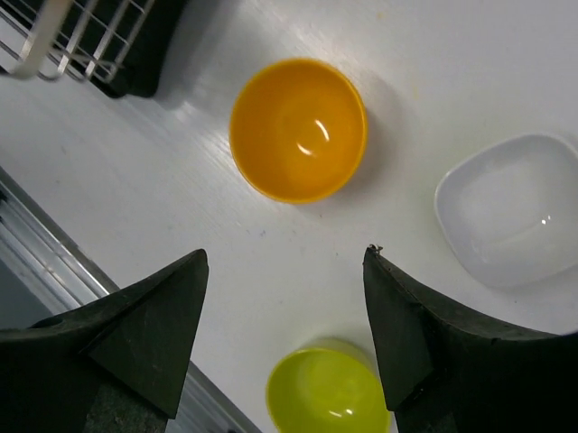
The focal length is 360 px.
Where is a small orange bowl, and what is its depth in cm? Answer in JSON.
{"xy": [298, 131], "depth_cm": 31.2}
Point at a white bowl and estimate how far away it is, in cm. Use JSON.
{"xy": [507, 205], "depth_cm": 29.2}
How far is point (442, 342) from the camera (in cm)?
6.7
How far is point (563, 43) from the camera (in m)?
0.265
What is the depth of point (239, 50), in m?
0.335
